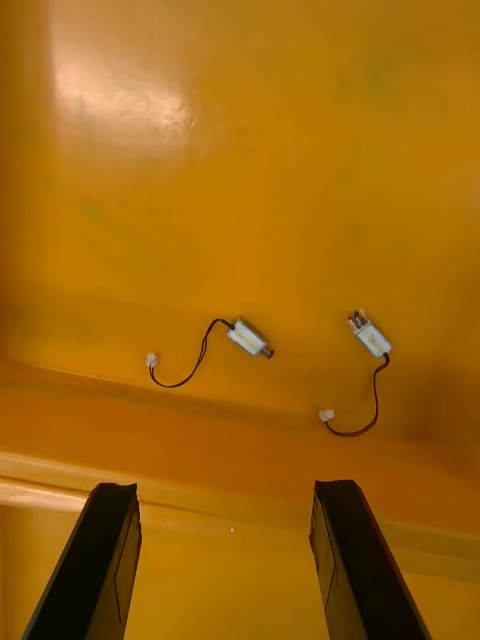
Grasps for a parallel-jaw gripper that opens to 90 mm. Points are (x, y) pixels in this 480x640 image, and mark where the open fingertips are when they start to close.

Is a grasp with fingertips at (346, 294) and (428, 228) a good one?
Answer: No

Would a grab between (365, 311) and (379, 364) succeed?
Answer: No

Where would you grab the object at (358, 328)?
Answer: [[348, 357], [397, 319]]

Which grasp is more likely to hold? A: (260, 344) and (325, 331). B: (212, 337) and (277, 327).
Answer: B

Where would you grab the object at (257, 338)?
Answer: [[223, 352], [263, 310]]

